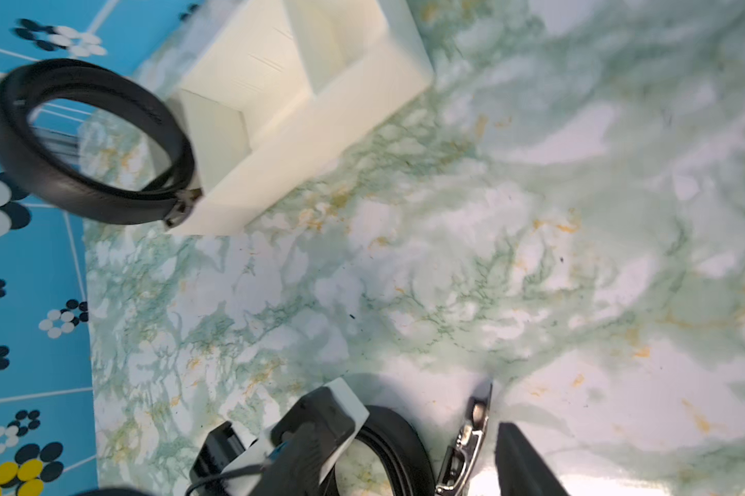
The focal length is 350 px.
end effector to the belt at x=61, y=78 axial (centimetres) = 24.1
required lateral move for the belt at x=61, y=78 = left
Camera frame vertical offset sign from the gripper's centerline for the belt at x=61, y=78 = up
